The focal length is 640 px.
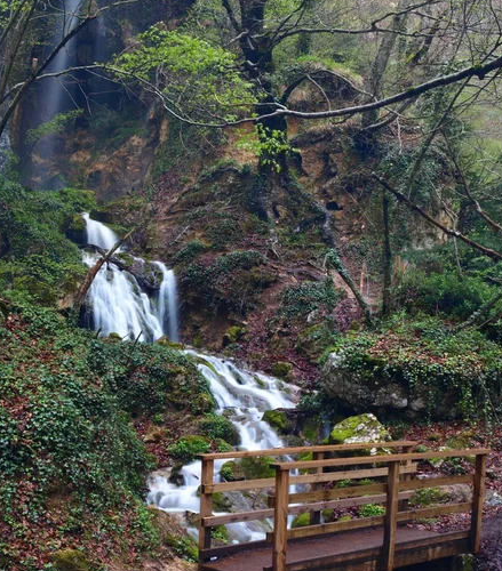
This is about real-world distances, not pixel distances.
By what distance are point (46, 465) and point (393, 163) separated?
15.3m

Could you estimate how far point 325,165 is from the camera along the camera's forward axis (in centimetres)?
2335

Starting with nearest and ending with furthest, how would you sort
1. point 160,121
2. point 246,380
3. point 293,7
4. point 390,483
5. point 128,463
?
1. point 390,483
2. point 128,463
3. point 246,380
4. point 293,7
5. point 160,121

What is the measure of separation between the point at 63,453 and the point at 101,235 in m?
14.2

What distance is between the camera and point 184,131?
24413 millimetres

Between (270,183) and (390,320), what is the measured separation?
27.6ft

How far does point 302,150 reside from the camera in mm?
23641

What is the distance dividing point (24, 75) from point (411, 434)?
19.4m

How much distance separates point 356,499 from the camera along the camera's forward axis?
7.25 meters

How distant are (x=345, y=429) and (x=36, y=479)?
5.70 metres

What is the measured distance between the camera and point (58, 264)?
638 inches

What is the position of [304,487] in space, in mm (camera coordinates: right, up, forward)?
(919, -3461, 11029)

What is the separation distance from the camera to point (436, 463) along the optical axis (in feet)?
35.6

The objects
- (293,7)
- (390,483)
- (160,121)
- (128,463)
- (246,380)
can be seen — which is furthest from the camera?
(160,121)

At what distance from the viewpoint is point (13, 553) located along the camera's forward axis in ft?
20.6

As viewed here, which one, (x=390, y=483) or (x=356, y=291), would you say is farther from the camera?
(x=356, y=291)

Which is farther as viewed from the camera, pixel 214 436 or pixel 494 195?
pixel 494 195

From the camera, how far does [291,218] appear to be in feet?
69.6

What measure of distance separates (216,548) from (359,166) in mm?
18397

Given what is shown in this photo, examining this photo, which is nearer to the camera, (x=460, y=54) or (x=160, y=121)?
(x=460, y=54)

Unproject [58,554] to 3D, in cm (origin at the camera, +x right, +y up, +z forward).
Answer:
(-193, -270, 640)

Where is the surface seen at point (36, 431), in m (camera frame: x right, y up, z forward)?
(-2.52, -1.71, 7.44)

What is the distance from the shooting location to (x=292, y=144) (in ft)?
76.8
